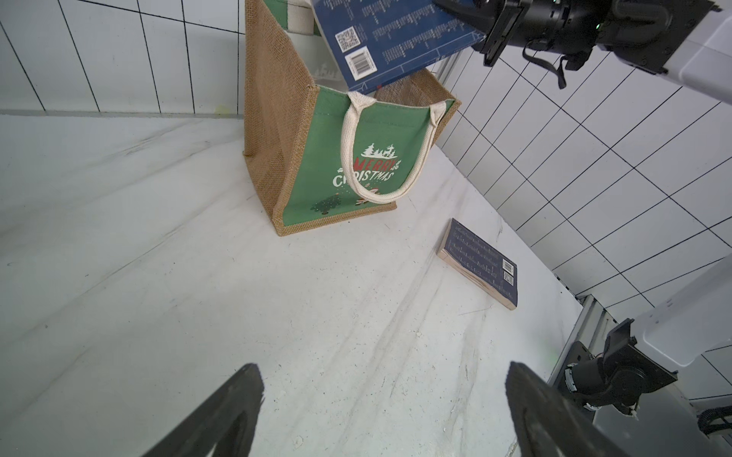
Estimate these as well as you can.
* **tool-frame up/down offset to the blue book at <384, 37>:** 6 in up
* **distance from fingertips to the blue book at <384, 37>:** 14 in
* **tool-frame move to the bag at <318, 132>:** 3 in to the left / 2 in up / 9 in forward
